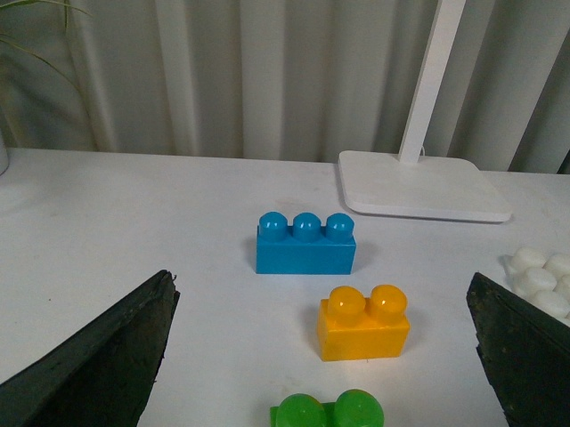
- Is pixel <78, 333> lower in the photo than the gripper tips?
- yes
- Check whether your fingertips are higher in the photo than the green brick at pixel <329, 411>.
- yes
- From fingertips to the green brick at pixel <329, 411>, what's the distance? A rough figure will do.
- 138 millimetres
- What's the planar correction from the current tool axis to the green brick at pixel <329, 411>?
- right by 15 millimetres / down by 131 millimetres
